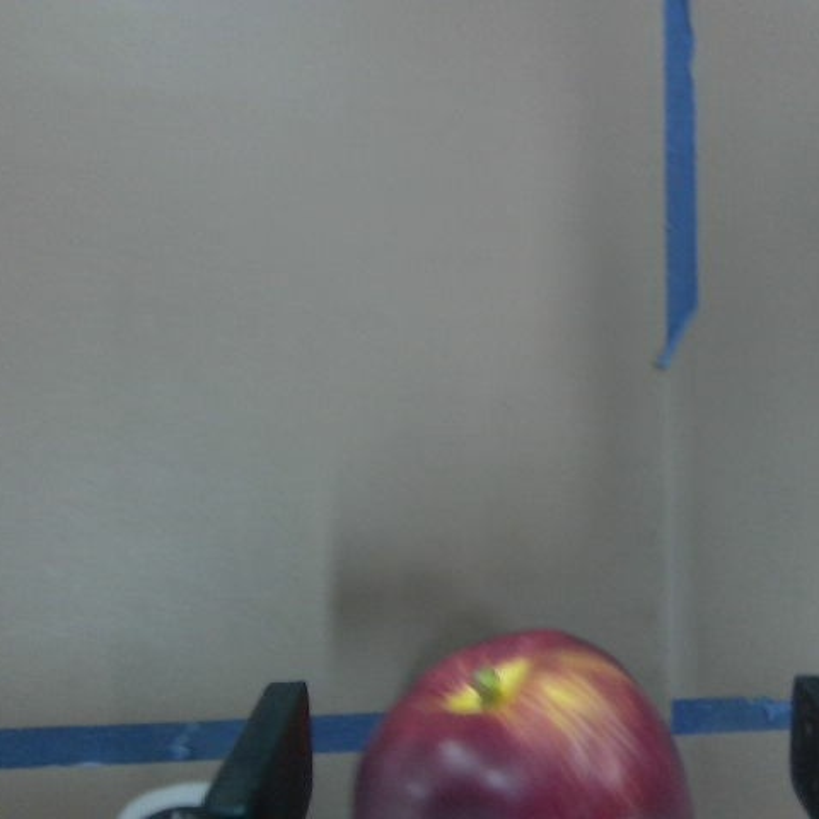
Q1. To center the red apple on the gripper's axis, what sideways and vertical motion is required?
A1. 0.4 centimetres to the left and 0.9 centimetres down in the gripper's own frame.

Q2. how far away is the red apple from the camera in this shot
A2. Looks like 16.6 centimetres.

